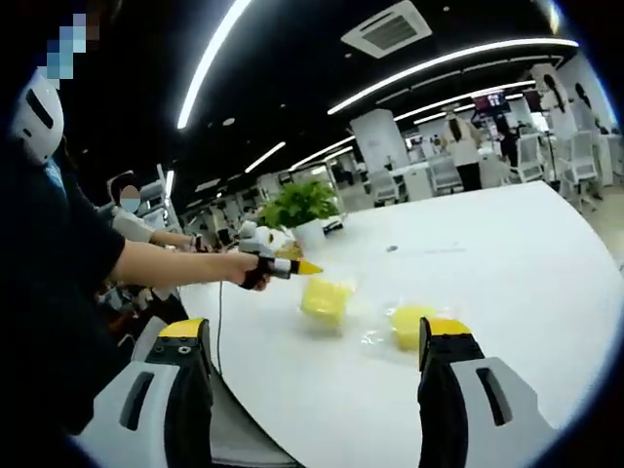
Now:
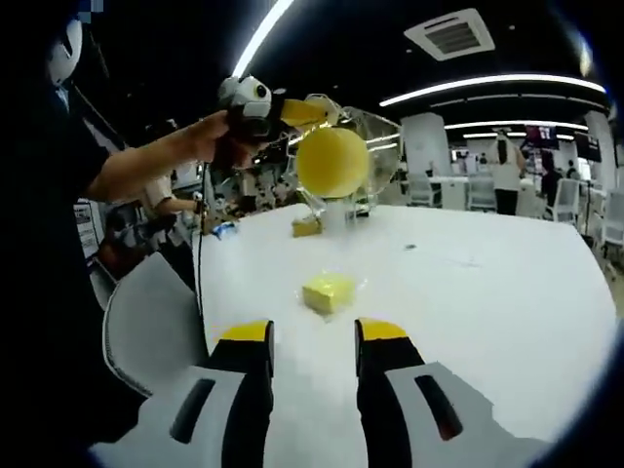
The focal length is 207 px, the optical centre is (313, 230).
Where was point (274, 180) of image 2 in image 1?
[239, 210]
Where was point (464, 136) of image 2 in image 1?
[415, 123]
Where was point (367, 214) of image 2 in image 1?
[340, 225]
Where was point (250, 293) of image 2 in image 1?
[254, 333]
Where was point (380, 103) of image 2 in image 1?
[328, 112]
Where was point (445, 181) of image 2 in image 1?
[406, 172]
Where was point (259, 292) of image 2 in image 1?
[263, 329]
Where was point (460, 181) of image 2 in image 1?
[421, 168]
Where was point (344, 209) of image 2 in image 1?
[318, 226]
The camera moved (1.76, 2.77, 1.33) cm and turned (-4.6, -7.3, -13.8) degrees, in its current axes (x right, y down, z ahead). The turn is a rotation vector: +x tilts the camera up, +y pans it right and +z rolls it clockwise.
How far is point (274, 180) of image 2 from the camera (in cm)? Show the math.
Same point in image 1: (239, 210)
Lens distortion: small
Without the rotation = (239, 210) rotated by (4.6, 7.3, 13.8) degrees = (275, 180)
Parallax in x = 275 - 274 = 1 px, too small to triangulate
Depth ≈ 532.2 cm
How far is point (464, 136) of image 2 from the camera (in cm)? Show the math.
Same point in image 1: (415, 123)
Lens distortion: too large to triangulate
Depth ≈ 418.2 cm
